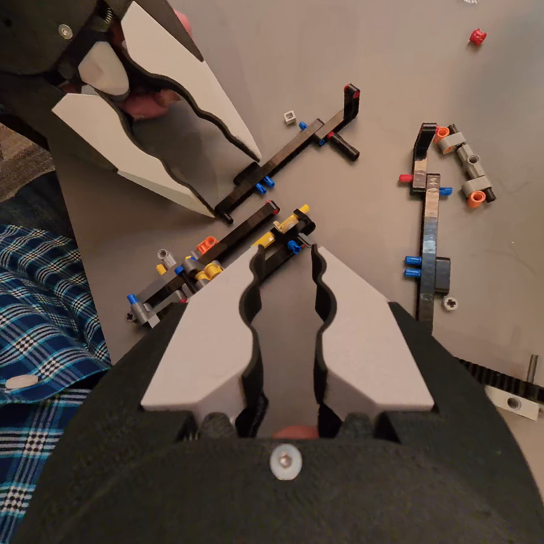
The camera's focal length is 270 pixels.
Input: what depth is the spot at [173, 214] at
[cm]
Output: 21.8cm.
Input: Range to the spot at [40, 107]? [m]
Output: 0.155m.
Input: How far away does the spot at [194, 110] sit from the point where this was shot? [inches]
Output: 7.0in.
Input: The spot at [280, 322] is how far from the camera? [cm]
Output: 17.7cm.
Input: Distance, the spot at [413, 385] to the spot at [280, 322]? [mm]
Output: 117mm.
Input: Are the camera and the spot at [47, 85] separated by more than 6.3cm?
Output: Yes.
